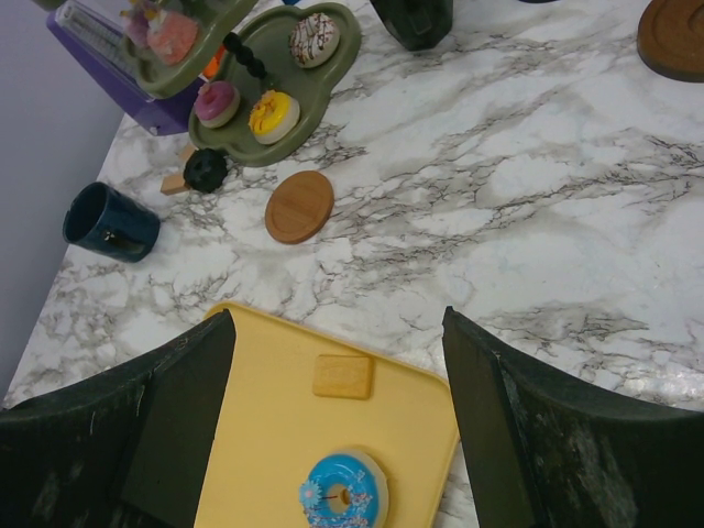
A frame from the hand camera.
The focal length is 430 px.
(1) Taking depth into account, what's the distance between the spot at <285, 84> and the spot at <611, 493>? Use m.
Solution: 0.603
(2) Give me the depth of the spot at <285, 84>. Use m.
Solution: 0.578
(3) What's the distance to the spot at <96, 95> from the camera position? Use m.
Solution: 0.792
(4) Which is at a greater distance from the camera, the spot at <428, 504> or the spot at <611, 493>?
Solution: spot at <428, 504>
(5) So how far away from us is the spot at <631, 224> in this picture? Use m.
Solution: 0.322
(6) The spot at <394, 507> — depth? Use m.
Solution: 0.329
